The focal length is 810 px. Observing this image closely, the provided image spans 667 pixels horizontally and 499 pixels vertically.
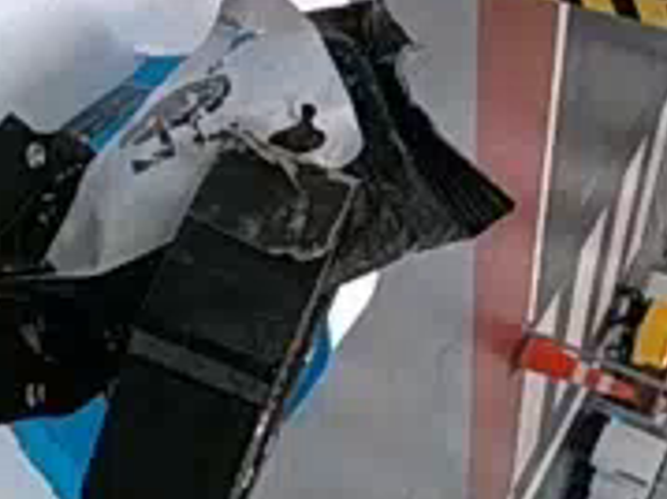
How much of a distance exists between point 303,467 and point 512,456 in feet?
11.189

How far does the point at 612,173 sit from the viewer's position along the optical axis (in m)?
5.691

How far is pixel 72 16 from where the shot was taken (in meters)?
0.439

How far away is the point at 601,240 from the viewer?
6.121 metres

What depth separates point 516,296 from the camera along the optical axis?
4567mm

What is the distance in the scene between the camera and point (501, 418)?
17.259ft

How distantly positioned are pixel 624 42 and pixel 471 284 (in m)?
1.926

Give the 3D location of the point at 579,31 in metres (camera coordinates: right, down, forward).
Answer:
(1.193, -1.055, 3.861)

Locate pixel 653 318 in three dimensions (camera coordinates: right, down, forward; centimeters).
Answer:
(326.2, 70.4, 797.2)

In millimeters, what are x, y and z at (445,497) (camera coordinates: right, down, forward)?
(669, 1481, 4723)

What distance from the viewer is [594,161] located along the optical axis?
16.550ft

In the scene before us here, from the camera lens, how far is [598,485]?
297.11 inches

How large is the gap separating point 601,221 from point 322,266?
6.124 meters

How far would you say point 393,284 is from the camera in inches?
121.57

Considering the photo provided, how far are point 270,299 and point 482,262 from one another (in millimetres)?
3812

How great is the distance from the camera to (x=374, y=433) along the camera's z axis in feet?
11.179

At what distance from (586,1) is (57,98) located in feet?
7.796

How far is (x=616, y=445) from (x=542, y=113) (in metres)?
4.812
